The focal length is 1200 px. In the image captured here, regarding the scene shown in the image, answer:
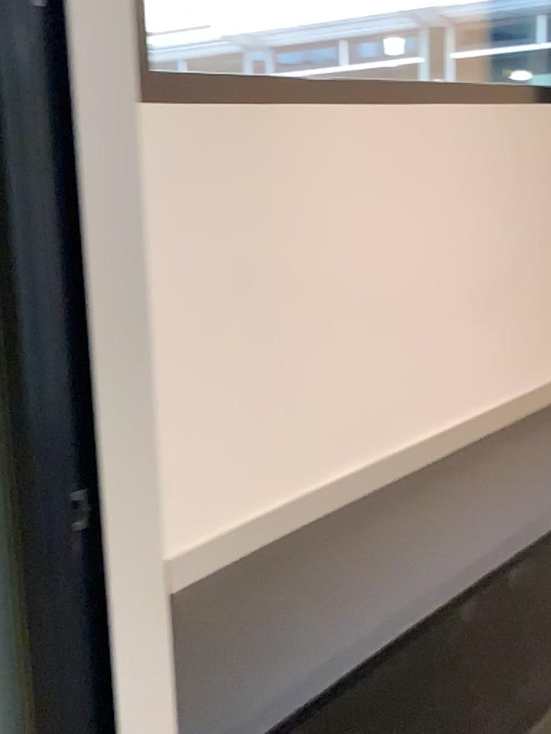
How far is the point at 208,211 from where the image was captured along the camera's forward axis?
2.71 metres

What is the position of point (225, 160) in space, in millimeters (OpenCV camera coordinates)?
(-115, -469, 2760)

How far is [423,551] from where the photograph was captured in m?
2.92

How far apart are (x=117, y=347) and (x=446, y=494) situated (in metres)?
1.83

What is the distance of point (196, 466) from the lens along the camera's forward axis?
2738mm

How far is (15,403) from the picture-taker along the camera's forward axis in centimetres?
131

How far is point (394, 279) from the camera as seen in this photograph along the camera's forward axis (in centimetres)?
353

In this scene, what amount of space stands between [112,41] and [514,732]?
208cm

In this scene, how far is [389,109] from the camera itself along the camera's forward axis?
3.41m

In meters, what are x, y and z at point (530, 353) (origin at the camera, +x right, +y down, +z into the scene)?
(0.92, -0.05, 4.45)

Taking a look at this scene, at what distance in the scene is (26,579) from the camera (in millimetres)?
1380

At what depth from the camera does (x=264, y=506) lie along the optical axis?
118 inches

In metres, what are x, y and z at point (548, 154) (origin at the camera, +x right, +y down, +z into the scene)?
(0.96, -0.75, 4.42)

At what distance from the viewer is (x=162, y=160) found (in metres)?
2.54
